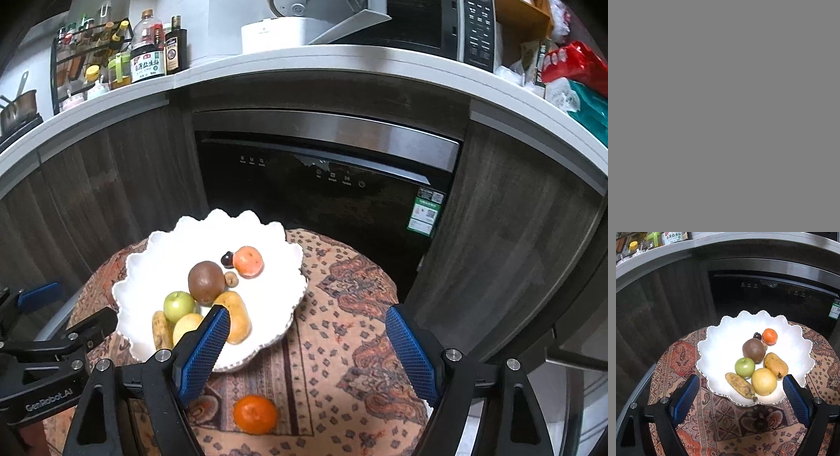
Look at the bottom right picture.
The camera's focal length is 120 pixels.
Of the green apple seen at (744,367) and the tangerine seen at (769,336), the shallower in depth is the green apple.
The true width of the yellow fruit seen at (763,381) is 5.2 cm.
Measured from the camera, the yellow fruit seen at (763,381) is 23.1 cm away.
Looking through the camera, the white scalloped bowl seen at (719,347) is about 33.3 cm away.
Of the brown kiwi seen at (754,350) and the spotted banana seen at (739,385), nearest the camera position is the spotted banana.
